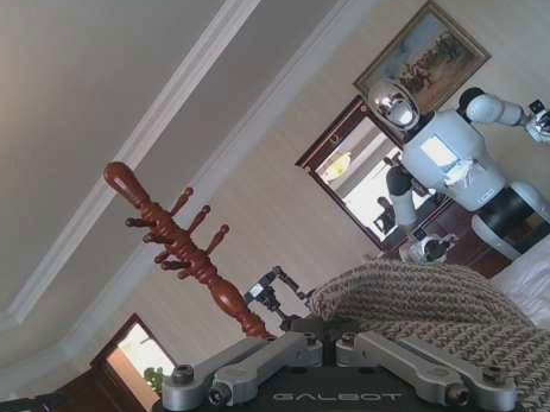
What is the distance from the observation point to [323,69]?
12.098ft

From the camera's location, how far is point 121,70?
2.64 meters

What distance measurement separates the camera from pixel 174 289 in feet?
14.87

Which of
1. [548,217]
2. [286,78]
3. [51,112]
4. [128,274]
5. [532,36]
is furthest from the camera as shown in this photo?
[128,274]

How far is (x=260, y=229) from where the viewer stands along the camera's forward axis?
408.7 centimetres

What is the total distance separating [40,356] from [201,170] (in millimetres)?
2763

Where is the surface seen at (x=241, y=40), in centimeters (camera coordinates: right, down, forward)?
(-20.9, -105.3, 301.5)

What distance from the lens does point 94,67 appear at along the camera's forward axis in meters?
2.46

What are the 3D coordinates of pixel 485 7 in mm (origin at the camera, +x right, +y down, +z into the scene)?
(1455, -1374, 3173)

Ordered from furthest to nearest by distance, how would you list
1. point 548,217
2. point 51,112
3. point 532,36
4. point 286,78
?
point 286,78 > point 532,36 > point 51,112 > point 548,217

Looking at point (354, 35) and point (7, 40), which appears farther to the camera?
point (354, 35)

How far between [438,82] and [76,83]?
94.10 inches

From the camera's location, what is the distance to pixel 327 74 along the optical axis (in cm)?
368.4

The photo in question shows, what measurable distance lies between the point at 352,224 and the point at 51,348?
3628 millimetres

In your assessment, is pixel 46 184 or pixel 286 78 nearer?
pixel 46 184

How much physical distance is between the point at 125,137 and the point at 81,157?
32.3 cm

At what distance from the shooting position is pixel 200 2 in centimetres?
266.3

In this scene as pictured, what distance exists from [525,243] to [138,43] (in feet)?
7.07

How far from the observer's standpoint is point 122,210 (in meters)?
3.68

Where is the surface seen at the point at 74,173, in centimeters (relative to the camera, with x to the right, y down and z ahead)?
(-129.4, -20.5, 307.8)

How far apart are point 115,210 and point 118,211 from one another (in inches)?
2.10

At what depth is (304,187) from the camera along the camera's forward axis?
3868 millimetres

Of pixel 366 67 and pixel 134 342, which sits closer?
pixel 366 67
